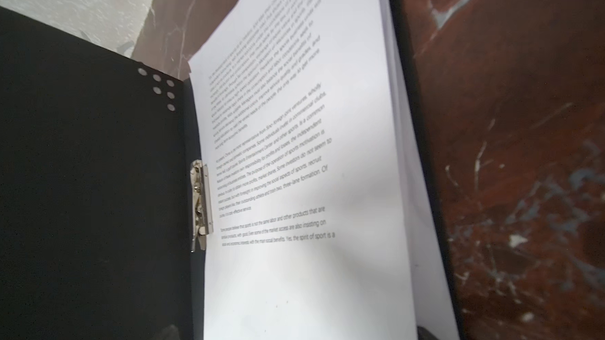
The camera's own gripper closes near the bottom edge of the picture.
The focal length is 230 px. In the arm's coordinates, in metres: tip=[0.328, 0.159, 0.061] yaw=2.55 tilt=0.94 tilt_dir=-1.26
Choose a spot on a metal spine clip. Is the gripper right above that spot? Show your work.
Metal spine clip: at (201, 222)
Going straight down, the gripper lands at: (345, 308)
Error right in the picture ≈ -0.162 m
Error up in the picture ≈ 0.042 m
Picture right, in the arm's axes = (cos(yaw), sin(yaw)) = (cos(2.55), sin(2.55)) = (-0.830, 0.558)
Picture up, in the arm's axes = (-sin(yaw), cos(yaw)) = (-0.558, -0.830)
Move = error right · picture right + error up · picture up = -0.162 · (-0.830, 0.558) + 0.042 · (-0.558, -0.830) = (0.111, -0.125) m
Target = tip + move = (0.328, 0.159) + (0.111, -0.125) = (0.439, 0.034) m
Distance to move = √(0.111² + (-0.125)²) = 0.167 m
Lined up (within 0.02 m)? 0.167 ≥ 0.02, so no
